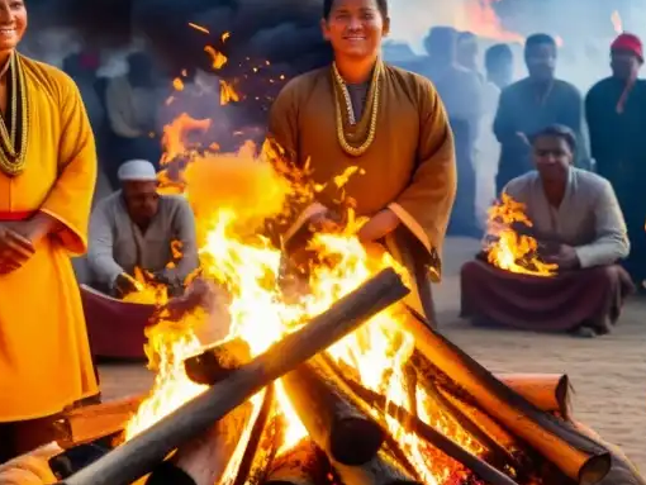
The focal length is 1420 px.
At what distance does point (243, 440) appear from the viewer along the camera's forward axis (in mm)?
4968

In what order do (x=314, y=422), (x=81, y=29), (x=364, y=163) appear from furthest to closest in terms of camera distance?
1. (x=81, y=29)
2. (x=364, y=163)
3. (x=314, y=422)

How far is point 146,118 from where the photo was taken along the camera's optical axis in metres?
14.8

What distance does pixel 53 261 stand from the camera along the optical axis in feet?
18.6

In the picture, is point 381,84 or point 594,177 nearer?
point 381,84

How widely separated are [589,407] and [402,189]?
2704 millimetres

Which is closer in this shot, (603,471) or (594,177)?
(603,471)

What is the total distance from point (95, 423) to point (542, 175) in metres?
6.33

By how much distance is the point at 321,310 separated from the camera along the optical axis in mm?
5358

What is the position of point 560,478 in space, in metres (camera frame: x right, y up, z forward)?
(0.86, -0.85, 5.13)

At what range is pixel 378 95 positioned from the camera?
5616 millimetres

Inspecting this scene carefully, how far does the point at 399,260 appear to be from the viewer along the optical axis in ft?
18.5

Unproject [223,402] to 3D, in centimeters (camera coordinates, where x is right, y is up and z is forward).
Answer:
(-32, -52, 466)

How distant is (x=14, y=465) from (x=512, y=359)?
4.96 meters

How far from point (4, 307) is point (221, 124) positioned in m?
6.42

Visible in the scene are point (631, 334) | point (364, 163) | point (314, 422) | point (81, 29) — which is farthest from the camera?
point (81, 29)

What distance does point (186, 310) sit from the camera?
930cm

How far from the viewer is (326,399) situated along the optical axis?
4669 millimetres

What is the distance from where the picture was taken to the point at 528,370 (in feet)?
29.6

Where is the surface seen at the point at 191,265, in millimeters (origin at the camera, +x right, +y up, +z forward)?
(-887, -154, 9649)

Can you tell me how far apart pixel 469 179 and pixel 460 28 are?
544 cm

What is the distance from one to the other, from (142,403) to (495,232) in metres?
6.55
